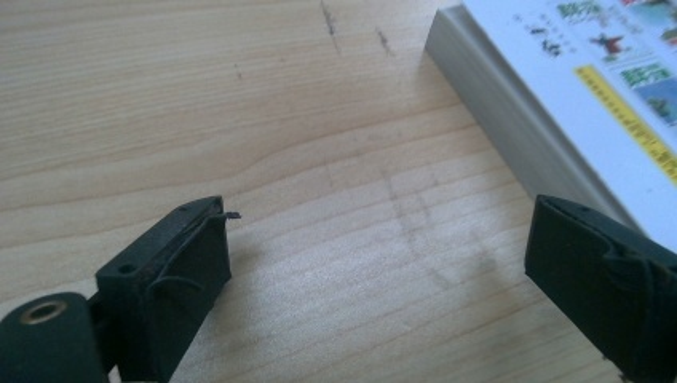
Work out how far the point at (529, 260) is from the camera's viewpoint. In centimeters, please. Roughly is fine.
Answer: 9
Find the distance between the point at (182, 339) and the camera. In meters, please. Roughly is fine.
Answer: 0.07
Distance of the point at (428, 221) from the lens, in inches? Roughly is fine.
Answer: 4
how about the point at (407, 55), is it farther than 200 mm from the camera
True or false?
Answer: false
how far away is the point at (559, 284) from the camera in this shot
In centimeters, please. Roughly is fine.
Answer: 8
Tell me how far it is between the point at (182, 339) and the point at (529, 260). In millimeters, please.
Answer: 86
